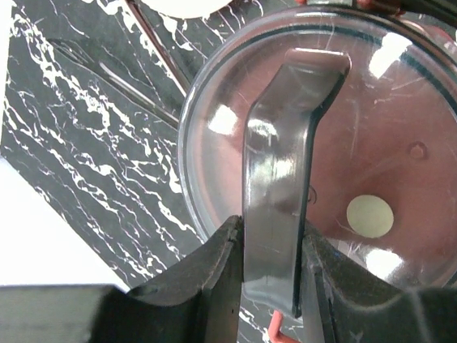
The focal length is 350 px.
If the dark handle and the top lid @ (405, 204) exchange spots in this image, where does the top lid sit relative to the dark handle, left or right? -> left
Panning which way, left or right, would be a mistake if you want the top lid centred in the shot? -> left
Turn the image a quarter turn counterclockwise. Which of the top lid or the dark handle would then be further right? -> the top lid
